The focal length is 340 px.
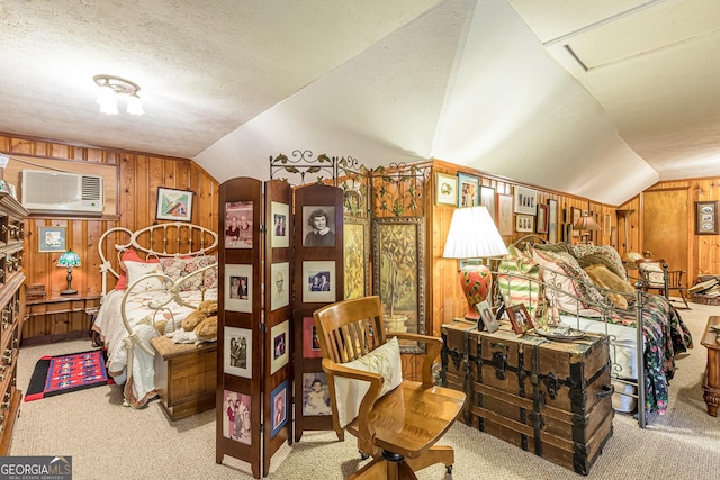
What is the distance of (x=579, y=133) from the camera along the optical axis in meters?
3.66

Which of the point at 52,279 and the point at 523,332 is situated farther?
the point at 52,279

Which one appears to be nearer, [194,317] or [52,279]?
[194,317]

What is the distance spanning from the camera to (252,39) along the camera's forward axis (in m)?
2.07

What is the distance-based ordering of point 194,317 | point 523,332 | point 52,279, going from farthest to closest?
point 52,279 > point 194,317 > point 523,332

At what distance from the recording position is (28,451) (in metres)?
2.06

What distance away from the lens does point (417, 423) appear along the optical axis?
153 centimetres

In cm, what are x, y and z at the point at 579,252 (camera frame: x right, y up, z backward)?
(281, -16, -441)

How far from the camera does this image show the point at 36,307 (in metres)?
4.07

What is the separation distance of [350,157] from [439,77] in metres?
1.14

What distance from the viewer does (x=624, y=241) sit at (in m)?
7.52

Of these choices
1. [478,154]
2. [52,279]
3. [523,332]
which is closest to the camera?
[523,332]

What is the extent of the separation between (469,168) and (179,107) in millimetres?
2796

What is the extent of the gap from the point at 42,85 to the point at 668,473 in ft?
16.3

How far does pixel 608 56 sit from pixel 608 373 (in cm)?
212

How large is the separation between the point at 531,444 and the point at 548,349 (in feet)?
1.96

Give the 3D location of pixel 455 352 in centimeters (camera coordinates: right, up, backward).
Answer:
(65, -77, -235)

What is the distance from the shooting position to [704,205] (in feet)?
21.7

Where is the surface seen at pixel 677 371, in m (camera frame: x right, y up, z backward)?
(2.93, -1.21, -3.18)

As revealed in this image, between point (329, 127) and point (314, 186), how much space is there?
43.3 inches

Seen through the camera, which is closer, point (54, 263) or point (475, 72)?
point (475, 72)

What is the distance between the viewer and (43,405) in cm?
262

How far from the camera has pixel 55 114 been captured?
3.38m
